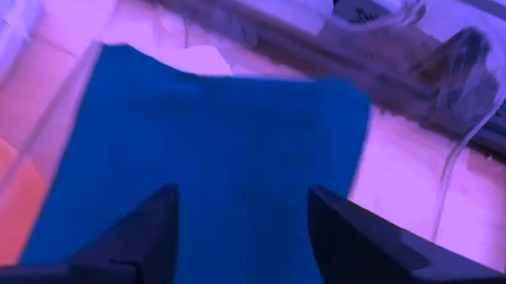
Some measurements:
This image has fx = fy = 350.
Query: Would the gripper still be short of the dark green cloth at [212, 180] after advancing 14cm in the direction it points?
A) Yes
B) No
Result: B
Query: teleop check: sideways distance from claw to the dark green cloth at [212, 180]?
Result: left 1.1cm
